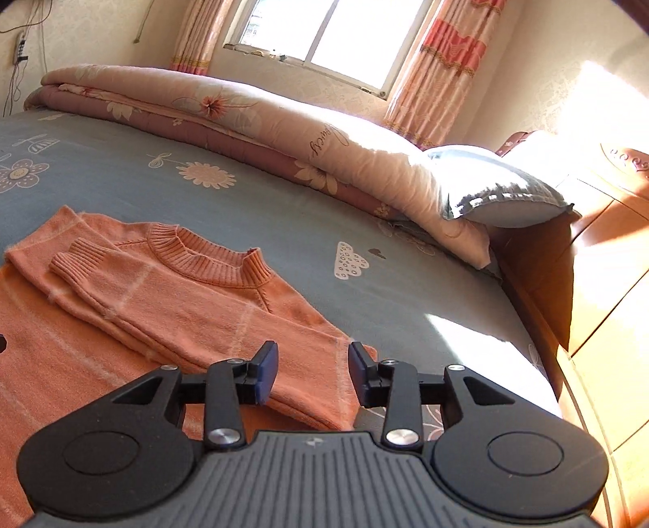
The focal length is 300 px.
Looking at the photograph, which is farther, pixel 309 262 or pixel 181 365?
pixel 309 262

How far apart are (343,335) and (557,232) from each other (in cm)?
74.1

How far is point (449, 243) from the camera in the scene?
30.72 inches

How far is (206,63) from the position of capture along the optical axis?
1900 mm

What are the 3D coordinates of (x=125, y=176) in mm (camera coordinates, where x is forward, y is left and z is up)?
(522, 396, 217)

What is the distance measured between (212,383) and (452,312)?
0.580 metres

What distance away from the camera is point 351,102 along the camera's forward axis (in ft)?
6.654

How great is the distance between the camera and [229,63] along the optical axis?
6.356 ft

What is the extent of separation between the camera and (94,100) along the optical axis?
73.2cm

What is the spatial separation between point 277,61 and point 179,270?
7.491ft

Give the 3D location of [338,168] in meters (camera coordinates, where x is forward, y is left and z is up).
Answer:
(0.765, -0.065, 0.292)

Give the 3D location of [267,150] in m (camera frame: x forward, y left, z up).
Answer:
(0.787, 0.130, 0.360)

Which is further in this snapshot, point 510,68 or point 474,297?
point 510,68

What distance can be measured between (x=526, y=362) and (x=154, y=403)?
0.696 m

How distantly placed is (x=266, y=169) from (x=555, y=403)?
0.936m

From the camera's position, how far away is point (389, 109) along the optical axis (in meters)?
1.895

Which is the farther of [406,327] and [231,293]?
[406,327]

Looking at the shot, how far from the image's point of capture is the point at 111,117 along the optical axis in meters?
0.763

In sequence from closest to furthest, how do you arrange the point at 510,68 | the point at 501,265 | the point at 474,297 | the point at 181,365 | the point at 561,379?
1. the point at 181,365
2. the point at 561,379
3. the point at 474,297
4. the point at 501,265
5. the point at 510,68

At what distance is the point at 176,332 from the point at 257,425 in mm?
123

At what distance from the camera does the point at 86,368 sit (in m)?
0.218

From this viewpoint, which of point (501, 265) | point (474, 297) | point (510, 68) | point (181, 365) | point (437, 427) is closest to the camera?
point (181, 365)

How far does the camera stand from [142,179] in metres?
0.531
